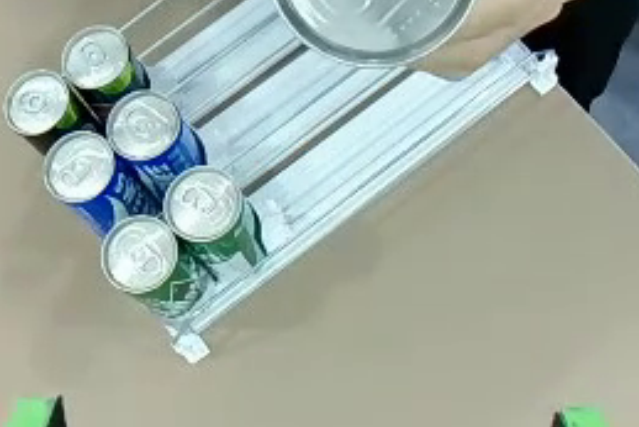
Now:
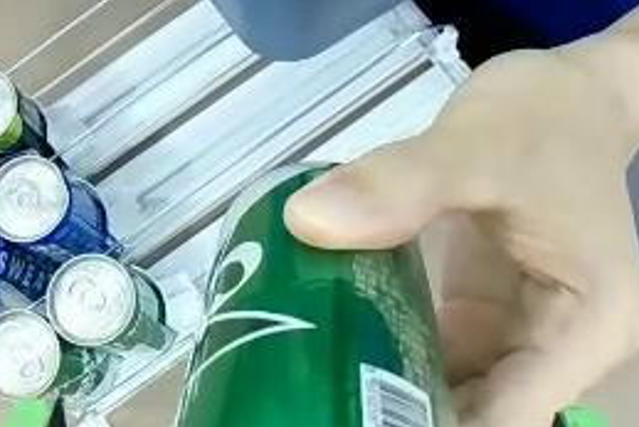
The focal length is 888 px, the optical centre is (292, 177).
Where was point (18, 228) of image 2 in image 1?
[136, 149]
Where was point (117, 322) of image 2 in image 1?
[225, 222]
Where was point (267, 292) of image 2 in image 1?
moved
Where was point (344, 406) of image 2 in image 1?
moved
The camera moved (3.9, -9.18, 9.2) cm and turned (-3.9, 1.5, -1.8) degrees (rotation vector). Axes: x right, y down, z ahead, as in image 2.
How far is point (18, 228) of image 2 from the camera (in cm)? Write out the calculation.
Match in image 1: (136, 149)
Lens distortion: too large to triangulate
Depth ≈ 49.6 cm
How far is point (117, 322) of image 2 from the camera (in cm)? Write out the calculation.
Match in image 1: (225, 222)
Lens distortion: small
With the camera's turn undone = (225, 222) rotated by (3.9, -1.5, 1.8) degrees = (201, 159)
Parallax in y = 159 - 322 = -163 px
Pixels from centre = 159 - 177 = -18 px
Depth = (focal length × move down - pixels from centre × move ahead) / parallax = (888 × (-9.18) - (-18) × 9.2) / (-163) = (-8151.84 - (-165.6)) / (-163) = -7986.24 / (-163) = 49.0 cm
